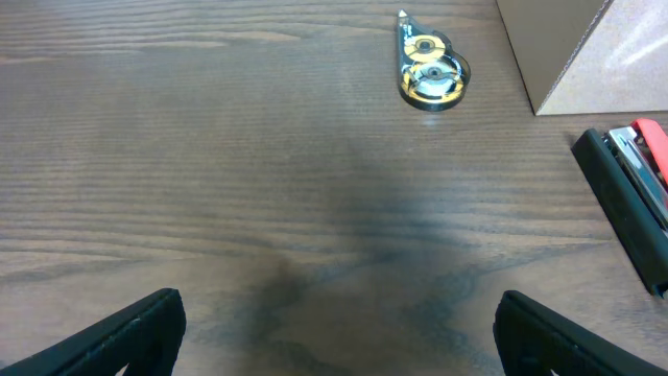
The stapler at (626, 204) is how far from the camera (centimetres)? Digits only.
17.0
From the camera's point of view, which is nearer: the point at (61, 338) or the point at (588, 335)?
point at (588, 335)
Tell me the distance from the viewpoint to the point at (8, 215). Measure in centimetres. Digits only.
21.5
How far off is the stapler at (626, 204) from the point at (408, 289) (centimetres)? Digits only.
11.9
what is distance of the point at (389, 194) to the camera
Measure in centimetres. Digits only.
19.9
